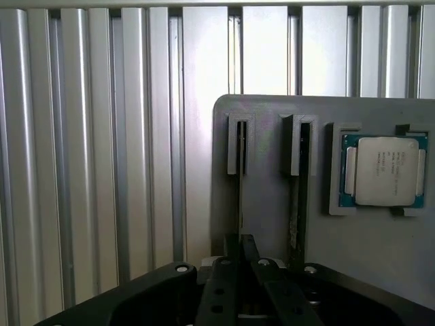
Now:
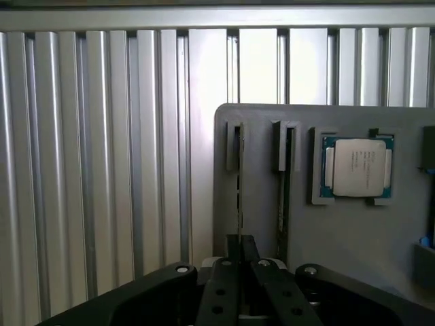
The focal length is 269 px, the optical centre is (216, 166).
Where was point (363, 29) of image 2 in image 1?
[390, 7]
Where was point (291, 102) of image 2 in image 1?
[304, 94]
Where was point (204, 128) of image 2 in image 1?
[200, 123]
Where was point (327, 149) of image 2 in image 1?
[348, 149]
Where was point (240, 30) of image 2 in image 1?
[244, 8]
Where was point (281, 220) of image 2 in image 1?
[292, 233]
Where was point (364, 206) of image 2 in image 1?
[390, 216]
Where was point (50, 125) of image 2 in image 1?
[19, 119]
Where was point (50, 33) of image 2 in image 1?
[18, 11]
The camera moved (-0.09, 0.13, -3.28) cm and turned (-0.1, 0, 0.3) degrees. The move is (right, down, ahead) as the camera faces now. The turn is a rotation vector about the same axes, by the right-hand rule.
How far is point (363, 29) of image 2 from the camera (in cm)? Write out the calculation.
In image 1: (390, 7)
Lens distortion: small
Corrected for the turn = (390, 7) rotated by (0.1, 0, -0.3) degrees = (389, 5)
Parallax in x = 389 - 363 = 26 px
Pixels from centre = 389 - 216 = 173 px
Depth = (focal length · move right - pixels from centre · move ahead) / parallax = (269 · (-0.09) - 173 · (-3.28)) / 26 = (-24.21 - (-567.44)) / 26 = 543.23 / 26 = 20.9 cm
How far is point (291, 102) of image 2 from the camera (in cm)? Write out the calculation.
In image 1: (304, 94)
Lens distortion: small
Corrected for the turn = (304, 94) rotated by (0.1, 0, -0.3) degrees = (304, 93)
Parallax in x = 304 - 291 = 13 px
Pixels from centre = 304 - 216 = 88 px
Depth = (focal length · move right - pixels from centre · move ahead) / parallax = (269 · (-0.09) - 88 · (-3.28)) / 13 = (-24.21 - (-288.64)) / 13 = 264.43 / 13 = 20.3 cm
